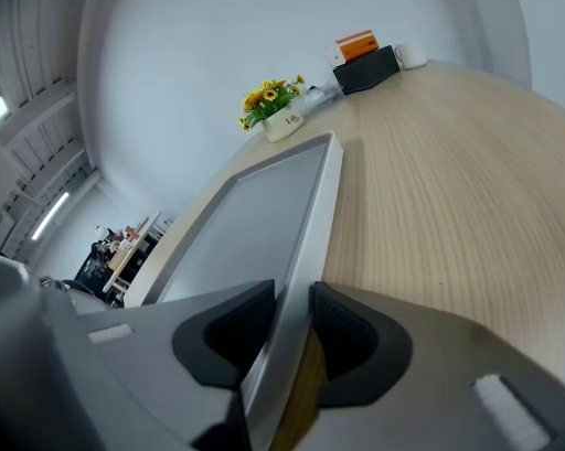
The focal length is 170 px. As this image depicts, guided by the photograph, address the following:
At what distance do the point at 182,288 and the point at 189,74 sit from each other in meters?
1.133

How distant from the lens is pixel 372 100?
0.937 feet

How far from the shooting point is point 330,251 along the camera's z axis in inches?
5.35

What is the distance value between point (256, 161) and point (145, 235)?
239.4 centimetres

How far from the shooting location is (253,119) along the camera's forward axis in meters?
0.426

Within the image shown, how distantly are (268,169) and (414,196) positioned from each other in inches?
9.50

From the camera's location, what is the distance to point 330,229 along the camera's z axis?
144 millimetres

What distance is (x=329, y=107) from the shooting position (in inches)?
16.81

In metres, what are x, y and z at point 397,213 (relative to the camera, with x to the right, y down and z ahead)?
(0.093, -0.008, 0.116)

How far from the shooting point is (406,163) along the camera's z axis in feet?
0.448

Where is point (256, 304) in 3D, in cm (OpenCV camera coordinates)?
(-1.4, 4.2, 8.5)

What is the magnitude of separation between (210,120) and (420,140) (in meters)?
1.144

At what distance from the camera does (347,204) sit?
15.6 centimetres

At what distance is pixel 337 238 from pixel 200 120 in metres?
1.209

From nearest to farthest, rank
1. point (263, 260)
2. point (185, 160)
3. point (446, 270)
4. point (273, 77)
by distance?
point (446, 270) < point (263, 260) < point (273, 77) < point (185, 160)

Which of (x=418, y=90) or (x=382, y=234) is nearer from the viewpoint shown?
(x=382, y=234)

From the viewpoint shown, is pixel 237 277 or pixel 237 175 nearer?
pixel 237 277

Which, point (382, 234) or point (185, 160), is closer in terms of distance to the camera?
point (382, 234)

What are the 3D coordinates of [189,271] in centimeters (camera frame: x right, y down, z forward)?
(-12.4, 6.4, 21.0)

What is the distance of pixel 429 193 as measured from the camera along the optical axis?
4.13 inches

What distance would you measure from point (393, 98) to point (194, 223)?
1.564 feet

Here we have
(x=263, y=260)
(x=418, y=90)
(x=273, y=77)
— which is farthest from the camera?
(x=273, y=77)

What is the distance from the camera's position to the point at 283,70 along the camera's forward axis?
1.854ft
